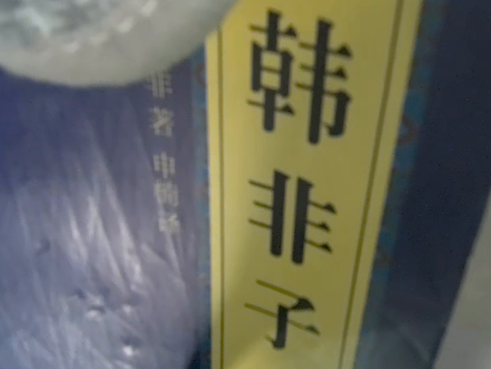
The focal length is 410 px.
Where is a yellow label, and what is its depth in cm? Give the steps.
Pixel: (309, 52)
Edge pixels: (208, 106), (395, 141)
Span in pixels = √((395 − 208)² + (141 − 106)²) = 190 px
Real span ≈ 2.9 cm
Distance = focal length × real span ÷ span in pixels = 410 × 2.9 ÷ 190 = 6.3 cm
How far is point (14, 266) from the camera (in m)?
0.089
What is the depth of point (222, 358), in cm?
8.3
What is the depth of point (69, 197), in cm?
7.9
